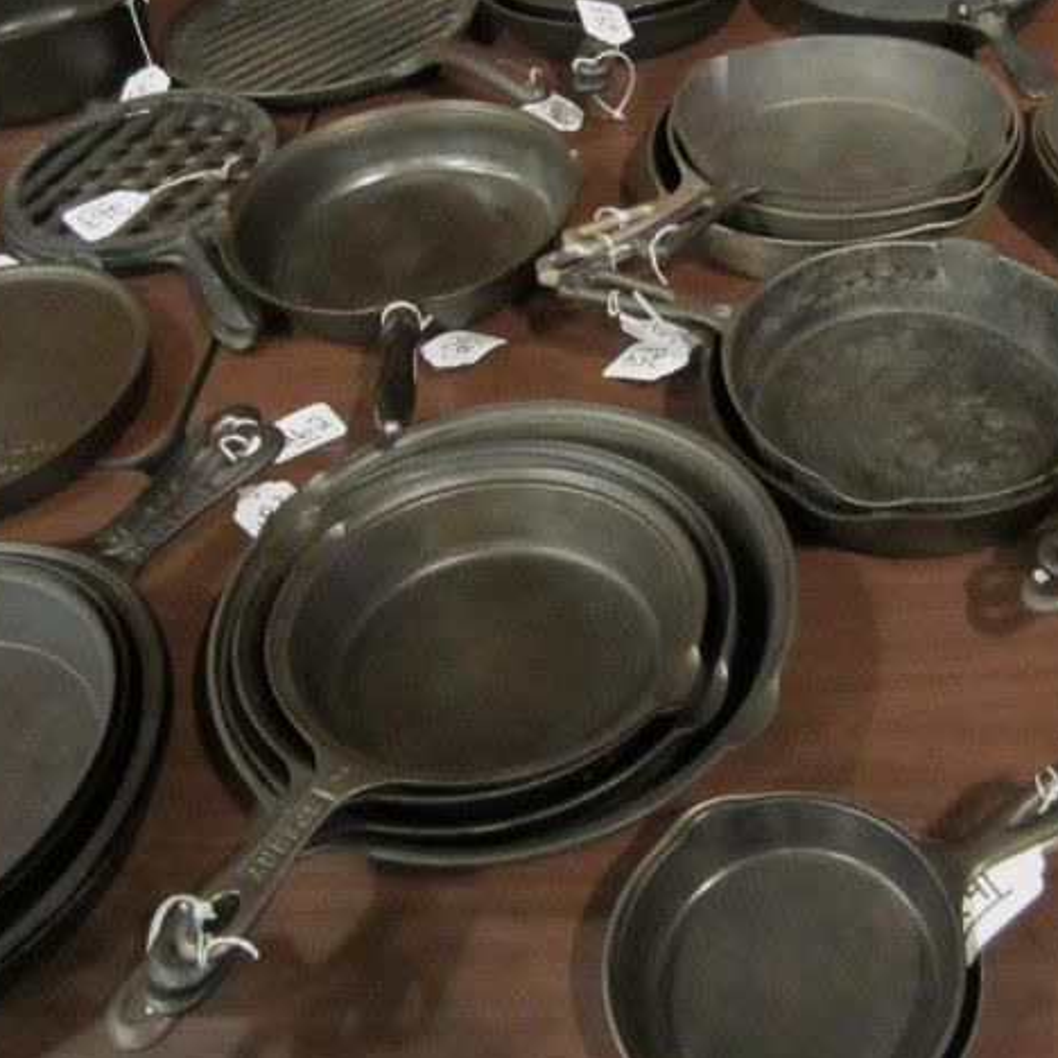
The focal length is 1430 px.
more distant: the round grill pan with ridges at x=335, y=23 or the cast iron skillet at x=441, y=672 = the round grill pan with ridges
